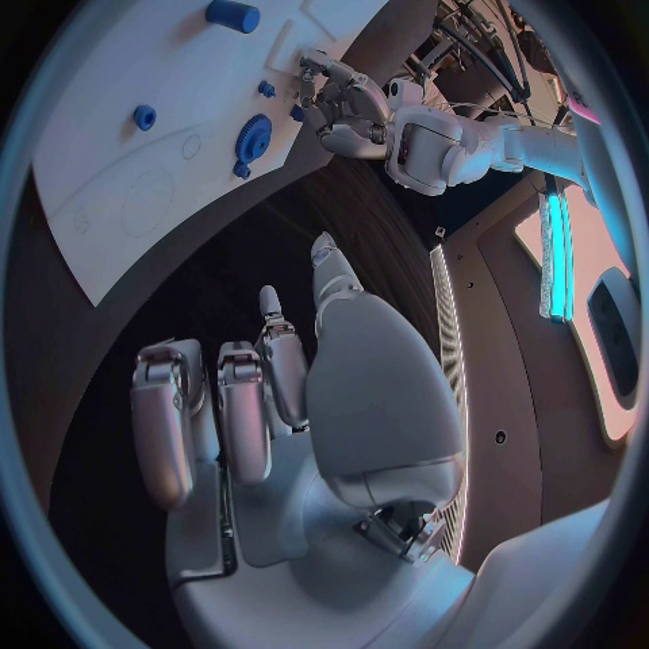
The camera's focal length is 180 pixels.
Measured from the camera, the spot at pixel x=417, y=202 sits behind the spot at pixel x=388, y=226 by 1.7 feet.
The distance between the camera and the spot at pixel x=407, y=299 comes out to 4.6 feet.
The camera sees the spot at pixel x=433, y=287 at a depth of 6.6 feet.
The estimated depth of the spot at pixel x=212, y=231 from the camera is 1.0 feet.
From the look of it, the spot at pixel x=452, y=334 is 4.7 feet from the camera.
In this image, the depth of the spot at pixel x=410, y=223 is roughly 7.8 feet.
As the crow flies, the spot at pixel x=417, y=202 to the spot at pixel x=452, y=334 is 5.7 feet.
